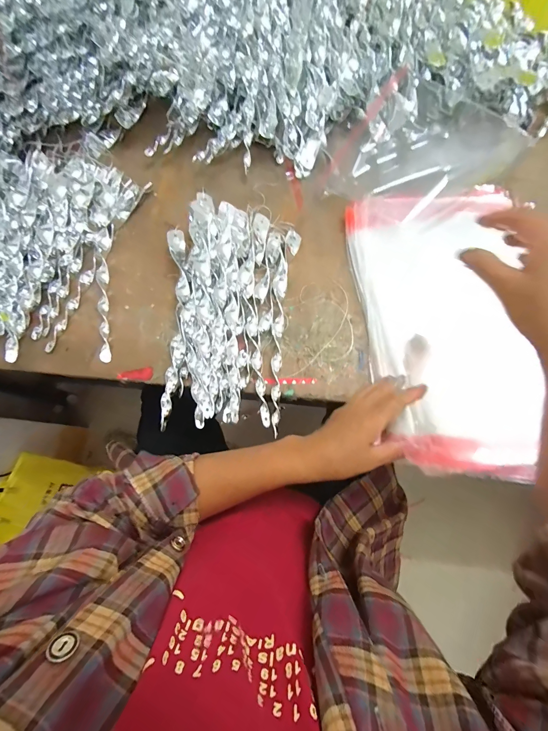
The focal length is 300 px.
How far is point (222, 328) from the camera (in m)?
0.391
